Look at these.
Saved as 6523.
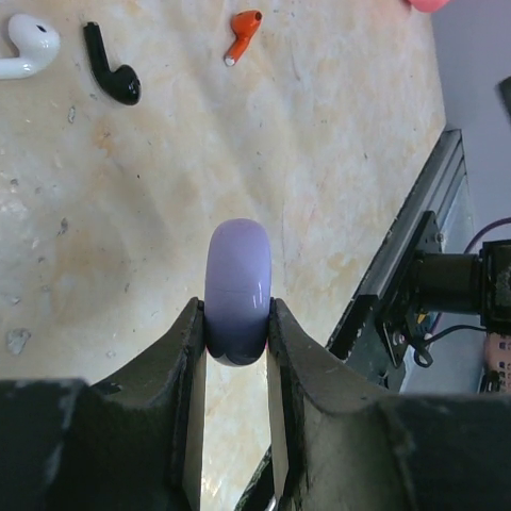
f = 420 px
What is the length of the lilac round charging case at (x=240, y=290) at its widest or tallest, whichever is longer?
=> That's around 4.5 cm.
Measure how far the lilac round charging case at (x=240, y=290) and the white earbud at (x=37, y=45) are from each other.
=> About 10.5 cm, straight-line.
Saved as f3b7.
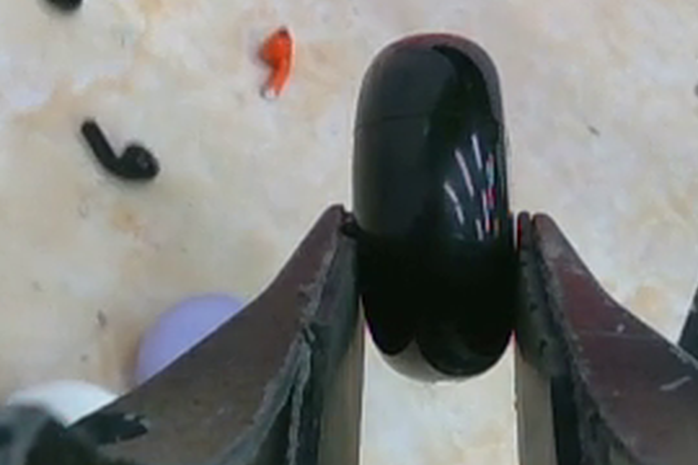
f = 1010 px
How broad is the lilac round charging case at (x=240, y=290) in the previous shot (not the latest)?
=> Around 1.9 cm, I'd say.
